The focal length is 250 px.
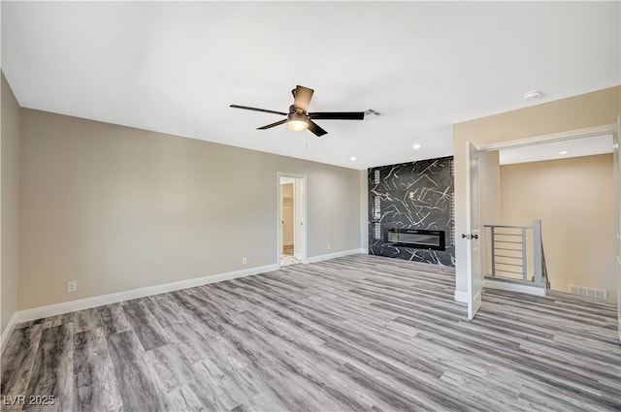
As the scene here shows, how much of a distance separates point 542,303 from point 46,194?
21.9 feet

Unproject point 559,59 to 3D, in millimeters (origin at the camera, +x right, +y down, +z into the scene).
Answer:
(2137, -1258, 2119)

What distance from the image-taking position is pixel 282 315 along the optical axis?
10.2ft

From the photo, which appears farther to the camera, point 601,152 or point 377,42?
point 601,152

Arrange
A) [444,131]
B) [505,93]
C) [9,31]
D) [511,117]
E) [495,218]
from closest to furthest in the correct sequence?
[9,31], [505,93], [511,117], [444,131], [495,218]

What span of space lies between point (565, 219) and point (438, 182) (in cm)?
312

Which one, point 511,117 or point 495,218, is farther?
point 495,218

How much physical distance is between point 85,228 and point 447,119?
206 inches

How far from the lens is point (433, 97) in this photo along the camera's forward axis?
2812 millimetres

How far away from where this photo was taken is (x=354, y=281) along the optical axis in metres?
4.57

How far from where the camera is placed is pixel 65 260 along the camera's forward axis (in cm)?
321

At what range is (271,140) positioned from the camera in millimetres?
4461

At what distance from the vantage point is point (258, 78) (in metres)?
2.40

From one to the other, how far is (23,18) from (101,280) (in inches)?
121

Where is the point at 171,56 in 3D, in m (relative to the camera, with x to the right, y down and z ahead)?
(-1.17, -1.26, 2.08)

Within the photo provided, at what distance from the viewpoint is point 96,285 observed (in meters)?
3.41

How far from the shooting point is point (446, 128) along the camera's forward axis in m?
3.87

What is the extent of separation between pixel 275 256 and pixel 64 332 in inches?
134

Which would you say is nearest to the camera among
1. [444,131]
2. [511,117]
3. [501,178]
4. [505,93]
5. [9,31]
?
[9,31]

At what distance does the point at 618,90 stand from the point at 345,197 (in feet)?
17.3

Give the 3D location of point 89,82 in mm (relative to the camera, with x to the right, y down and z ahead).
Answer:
(-2215, -1237, 2477)

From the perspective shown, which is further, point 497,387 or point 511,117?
point 511,117

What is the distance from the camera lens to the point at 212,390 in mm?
1824
